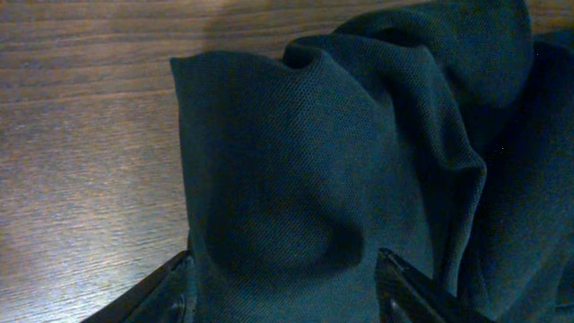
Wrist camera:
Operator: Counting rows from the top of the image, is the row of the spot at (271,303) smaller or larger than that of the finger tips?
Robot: The row number is larger for the spot at (271,303).
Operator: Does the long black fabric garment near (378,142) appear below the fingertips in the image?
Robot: No.
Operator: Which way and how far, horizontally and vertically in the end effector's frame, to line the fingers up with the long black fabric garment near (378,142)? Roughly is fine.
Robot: It's 4 centimetres to the right and 2 centimetres up.
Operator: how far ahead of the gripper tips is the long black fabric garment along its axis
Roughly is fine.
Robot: 5 centimetres forward.
